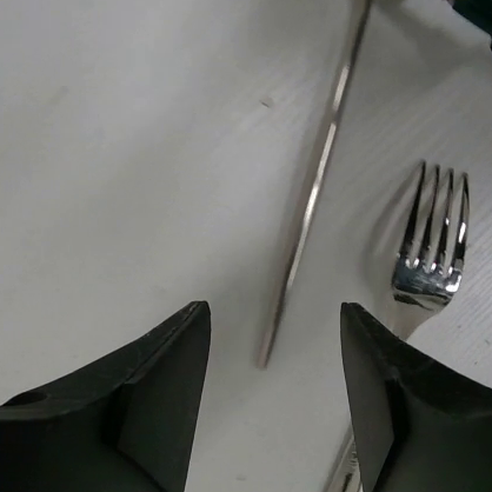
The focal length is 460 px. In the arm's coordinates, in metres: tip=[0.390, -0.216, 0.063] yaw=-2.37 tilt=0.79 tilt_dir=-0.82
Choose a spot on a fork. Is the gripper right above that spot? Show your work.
Fork: at (425, 279)
Spot straight below the gripper: (273, 290)
Gap right in the image ≈ 0.061 m
Gap up in the image ≈ 0.005 m
Image right, in the arm's axes = (cos(yaw), sin(yaw)) = (cos(-2.37), sin(-2.37)) = (-0.717, -0.697)
Image up, in the arm's axes = (-sin(yaw), cos(yaw)) = (0.697, -0.717)
Move = gap right * image right + gap up * image up = 0.061 * (-0.717, -0.697) + 0.005 * (0.697, -0.717) = (-0.040, -0.046) m
Goal = tip + move = (0.390, -0.216) + (-0.040, -0.046) = (0.350, -0.262) m
Distance to move = sqrt((-0.040)^2 + (-0.046)^2) = 0.061 m
Lined up (within 0.02 m)? 0.061 >= 0.02, so no
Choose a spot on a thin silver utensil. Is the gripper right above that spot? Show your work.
Thin silver utensil: at (321, 154)
Spot straight below the gripper: (273, 290)
Gap right in the image ≈ 0.020 m
Gap up in the image ≈ 0.055 m
Image right, in the arm's axes = (cos(yaw), sin(yaw)) = (cos(-2.37), sin(-2.37)) = (-0.717, -0.697)
Image up, in the arm's axes = (-sin(yaw), cos(yaw)) = (0.697, -0.717)
Move = gap right * image right + gap up * image up = 0.020 * (-0.717, -0.697) + 0.055 * (0.697, -0.717) = (0.024, -0.053) m
Goal = tip + move = (0.390, -0.216) + (0.024, -0.053) = (0.414, -0.269) m
Distance to move = sqrt(0.024^2 + (-0.053)^2) = 0.058 m
Lined up (within 0.02 m)? 0.058 >= 0.02, so no
